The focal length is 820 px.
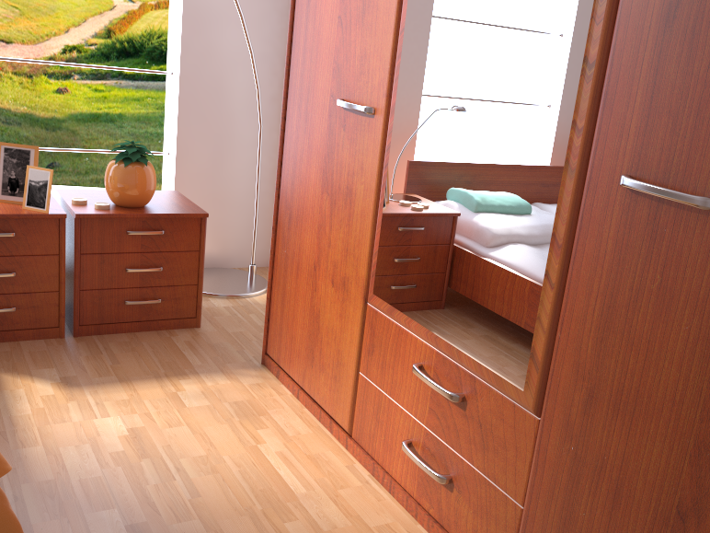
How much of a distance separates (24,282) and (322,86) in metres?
1.18

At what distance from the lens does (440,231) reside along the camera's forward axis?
1781mm

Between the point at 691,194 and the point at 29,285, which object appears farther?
the point at 29,285

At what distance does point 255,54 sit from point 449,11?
1.93 m

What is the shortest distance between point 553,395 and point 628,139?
1.59 ft

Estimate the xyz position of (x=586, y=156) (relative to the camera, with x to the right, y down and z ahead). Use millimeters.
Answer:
(402, -190, 1403)

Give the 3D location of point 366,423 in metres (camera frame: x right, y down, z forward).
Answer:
(0.03, 0.41, 2.13)

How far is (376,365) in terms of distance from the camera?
2.07m

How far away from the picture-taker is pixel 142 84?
5.13m

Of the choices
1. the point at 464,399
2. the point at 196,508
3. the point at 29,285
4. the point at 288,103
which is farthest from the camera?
the point at 29,285

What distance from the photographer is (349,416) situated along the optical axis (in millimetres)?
2199

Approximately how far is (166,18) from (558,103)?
4.10 m

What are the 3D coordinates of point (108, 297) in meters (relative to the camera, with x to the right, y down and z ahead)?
(-0.83, 0.11, 2.80)

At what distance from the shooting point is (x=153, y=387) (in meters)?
2.47

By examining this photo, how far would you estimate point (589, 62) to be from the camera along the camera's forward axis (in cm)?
138

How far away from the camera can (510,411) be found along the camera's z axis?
1607mm

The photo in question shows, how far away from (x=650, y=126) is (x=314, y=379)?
137 centimetres

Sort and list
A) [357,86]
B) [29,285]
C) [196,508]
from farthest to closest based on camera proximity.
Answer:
1. [29,285]
2. [357,86]
3. [196,508]

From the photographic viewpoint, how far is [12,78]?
494cm

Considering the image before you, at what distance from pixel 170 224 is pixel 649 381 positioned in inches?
75.7

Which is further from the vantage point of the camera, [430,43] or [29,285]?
[29,285]

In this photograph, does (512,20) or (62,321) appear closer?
(512,20)

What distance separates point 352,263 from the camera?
7.05ft
